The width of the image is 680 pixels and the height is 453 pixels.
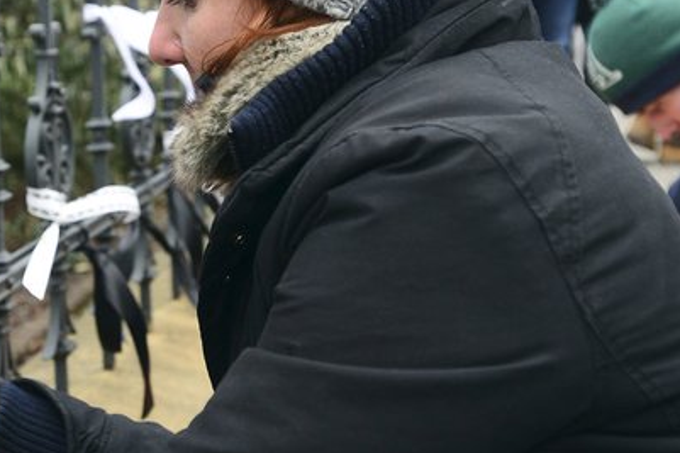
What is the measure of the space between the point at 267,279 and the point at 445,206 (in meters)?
0.27

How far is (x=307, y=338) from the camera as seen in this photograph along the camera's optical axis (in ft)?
3.83

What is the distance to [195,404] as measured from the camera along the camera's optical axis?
10.1 feet

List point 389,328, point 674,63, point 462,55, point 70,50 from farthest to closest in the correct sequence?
1. point 70,50
2. point 674,63
3. point 462,55
4. point 389,328

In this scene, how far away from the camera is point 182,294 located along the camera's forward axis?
395 centimetres

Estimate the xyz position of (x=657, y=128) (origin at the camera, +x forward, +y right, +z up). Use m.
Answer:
(2.92, 0.70, 0.22)

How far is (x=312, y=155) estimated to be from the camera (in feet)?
4.26

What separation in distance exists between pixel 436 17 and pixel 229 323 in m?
0.42

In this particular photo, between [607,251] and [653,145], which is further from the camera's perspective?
[653,145]

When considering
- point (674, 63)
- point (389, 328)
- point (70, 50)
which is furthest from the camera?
point (70, 50)

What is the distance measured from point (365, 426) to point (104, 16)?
5.72 ft

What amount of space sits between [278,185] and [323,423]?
294 millimetres

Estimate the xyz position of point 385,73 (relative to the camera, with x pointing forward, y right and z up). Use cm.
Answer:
(135, 5, 16)

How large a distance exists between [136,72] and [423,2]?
165 centimetres

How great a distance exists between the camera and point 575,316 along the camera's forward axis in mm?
1179

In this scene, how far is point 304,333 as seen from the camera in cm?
117

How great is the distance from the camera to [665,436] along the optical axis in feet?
4.14

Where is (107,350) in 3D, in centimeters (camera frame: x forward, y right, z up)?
(272, -50, -27)

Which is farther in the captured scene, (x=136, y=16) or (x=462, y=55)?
(x=136, y=16)

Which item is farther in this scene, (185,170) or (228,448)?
(185,170)

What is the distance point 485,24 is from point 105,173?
1.67m

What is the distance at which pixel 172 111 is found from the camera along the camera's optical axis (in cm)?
378

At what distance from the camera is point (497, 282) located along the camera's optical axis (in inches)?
45.2
